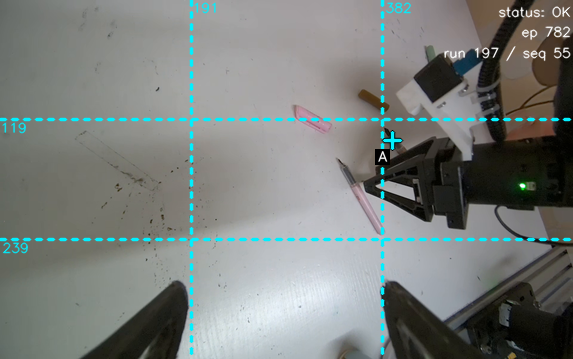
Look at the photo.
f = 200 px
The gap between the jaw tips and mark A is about 32.1 cm.
